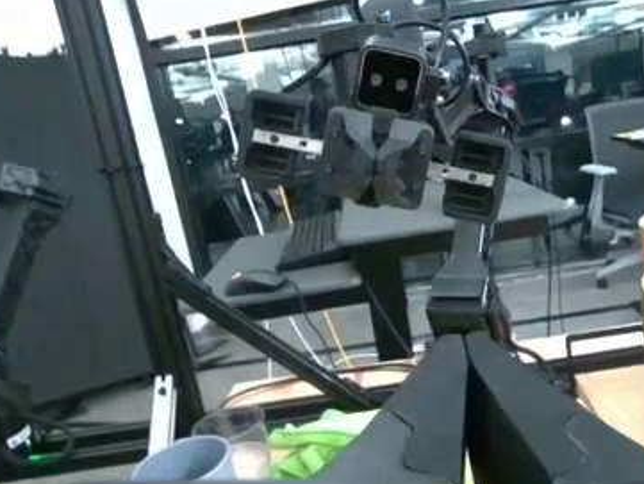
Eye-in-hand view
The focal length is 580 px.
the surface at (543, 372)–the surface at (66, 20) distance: 0.69 m.
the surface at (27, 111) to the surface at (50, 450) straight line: 2.98 m.
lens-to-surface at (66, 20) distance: 0.67 m.
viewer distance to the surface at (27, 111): 3.41 m.
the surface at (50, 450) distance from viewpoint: 0.86 m.
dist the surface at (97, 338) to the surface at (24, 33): 1.87 m.
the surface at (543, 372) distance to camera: 0.72 m.
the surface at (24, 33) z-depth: 3.74 m.
